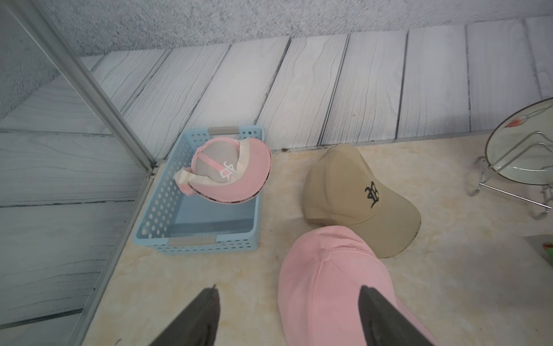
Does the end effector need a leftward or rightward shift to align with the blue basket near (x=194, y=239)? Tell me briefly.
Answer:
Going by the photo, left.
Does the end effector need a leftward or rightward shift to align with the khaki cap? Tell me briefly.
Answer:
Going by the photo, right.
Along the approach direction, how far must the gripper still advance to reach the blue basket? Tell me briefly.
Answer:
Approximately 19.0 cm.
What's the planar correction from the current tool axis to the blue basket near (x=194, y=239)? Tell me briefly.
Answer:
Go 15.0 cm left and 14.0 cm down.
